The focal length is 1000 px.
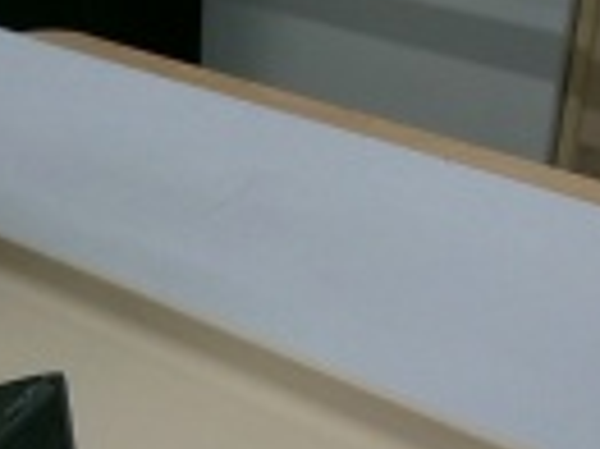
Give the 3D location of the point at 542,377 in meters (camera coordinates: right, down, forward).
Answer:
(0.078, 0.049, 0.311)

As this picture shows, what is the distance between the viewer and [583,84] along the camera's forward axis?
1487 mm

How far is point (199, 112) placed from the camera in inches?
22.08

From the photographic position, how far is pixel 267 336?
1.081ft

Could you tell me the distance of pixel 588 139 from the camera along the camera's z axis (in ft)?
4.955

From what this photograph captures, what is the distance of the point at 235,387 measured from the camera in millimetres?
296

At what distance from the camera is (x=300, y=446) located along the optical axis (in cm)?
26.9

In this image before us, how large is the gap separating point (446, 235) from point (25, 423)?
341 millimetres

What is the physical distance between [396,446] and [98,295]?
4.65 inches

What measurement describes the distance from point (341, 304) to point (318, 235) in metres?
0.060

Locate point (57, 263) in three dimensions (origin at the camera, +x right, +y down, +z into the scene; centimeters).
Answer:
(-7.9, 1.4, 34.7)

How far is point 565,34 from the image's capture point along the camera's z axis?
1.468m

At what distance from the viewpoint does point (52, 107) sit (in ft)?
1.808

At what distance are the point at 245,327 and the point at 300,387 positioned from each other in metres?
0.052

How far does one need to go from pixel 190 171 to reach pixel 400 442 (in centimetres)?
23.6

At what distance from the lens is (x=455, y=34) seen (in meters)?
1.592

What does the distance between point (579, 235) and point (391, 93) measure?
1300 mm

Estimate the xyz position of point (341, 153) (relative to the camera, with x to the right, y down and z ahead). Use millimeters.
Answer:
(22, -35, 509)
